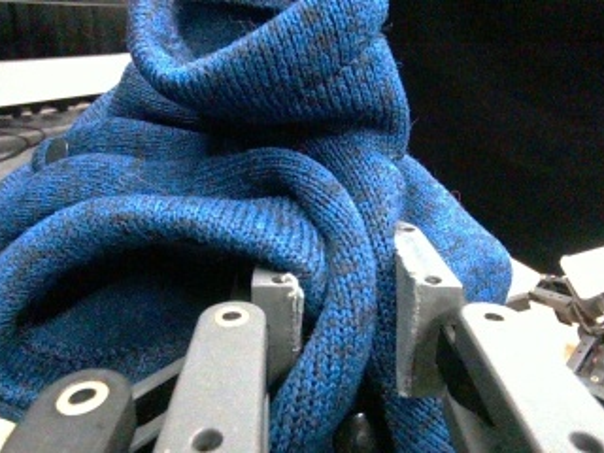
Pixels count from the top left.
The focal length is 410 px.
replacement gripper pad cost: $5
How far is point (438, 133) from where the picture was taken, in mm? A rough figure will do. Digits only.
1371
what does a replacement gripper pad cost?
A replacement gripper pad costs $5.
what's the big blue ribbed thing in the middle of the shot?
It's a piece of blue knitted fabric, likely a garment.
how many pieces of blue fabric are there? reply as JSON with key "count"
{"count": 1}
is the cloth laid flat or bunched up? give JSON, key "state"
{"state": "bunched up"}
